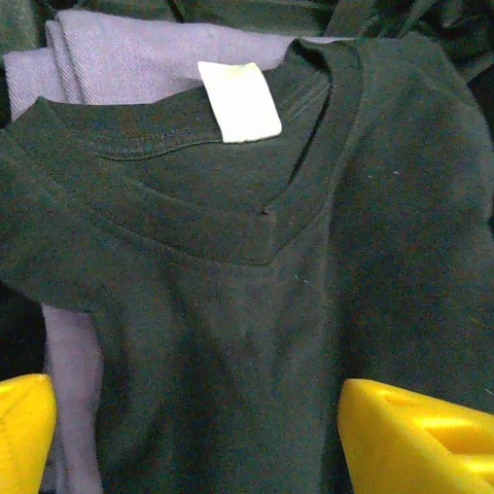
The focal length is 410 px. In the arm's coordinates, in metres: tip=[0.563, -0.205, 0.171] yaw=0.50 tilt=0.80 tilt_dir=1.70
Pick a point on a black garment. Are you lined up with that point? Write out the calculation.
Black garment: pixel (247, 277)
Going straight down, the gripper lands at: (137, 386)
Offset right in the picture ~ 0.039 m
Offset up in the picture ~ 0.042 m
Picture right, in the arm's axes = (cos(yaw), sin(yaw)) = (cos(0.50), sin(0.50)) = (0.878, 0.479)
Picture up, in the arm's axes = (-sin(yaw), cos(yaw)) = (-0.479, 0.878)
Move = offset right * picture right + offset up * picture up = 0.039 * (0.878, 0.479) + 0.042 * (-0.479, 0.878) = (0.014, 0.056) m
New position = tip + move = (0.563, -0.205) + (0.014, 0.056) = (0.577, -0.149) m
Length of the move = sqrt(0.014**2 + 0.056**2) = 0.058 m
Lined up (within 0.02 m)? 0.058 >= 0.02, so no
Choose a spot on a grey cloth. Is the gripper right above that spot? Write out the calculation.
Grey cloth: pixel (101, 59)
Going straight down, the gripper lands at: (137, 386)
Offset right in the picture ~ -0.022 m
Offset up in the picture ~ 0.147 m
Picture right, in the arm's axes = (cos(yaw), sin(yaw)) = (cos(0.50), sin(0.50)) = (0.878, 0.479)
Picture up, in the arm's axes = (-sin(yaw), cos(yaw)) = (-0.479, 0.878)
Move = offset right * picture right + offset up * picture up = -0.022 * (0.878, 0.479) + 0.147 * (-0.479, 0.878) = (-0.090, 0.119) m
New position = tip + move = (0.563, -0.205) + (-0.090, 0.119) = (0.473, -0.086) m
Length of the move = sqrt((-0.090)**2 + 0.119**2) = 0.149 m
Lined up (within 0.02 m)? 0.149 >= 0.02, so no
